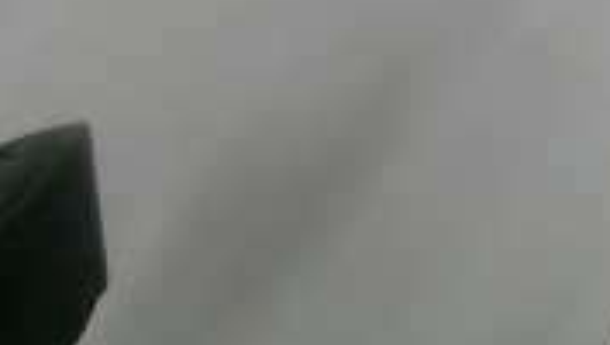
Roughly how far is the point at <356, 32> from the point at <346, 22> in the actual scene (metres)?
Around 0.004 m, point to point.
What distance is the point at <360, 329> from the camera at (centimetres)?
Around 22.0 cm.
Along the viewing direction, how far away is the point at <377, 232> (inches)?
8.4 in from the camera.
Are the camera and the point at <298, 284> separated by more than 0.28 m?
Nope.
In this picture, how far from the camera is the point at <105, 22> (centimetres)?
About 18.2 cm.
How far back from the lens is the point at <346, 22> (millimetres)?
196 mm.
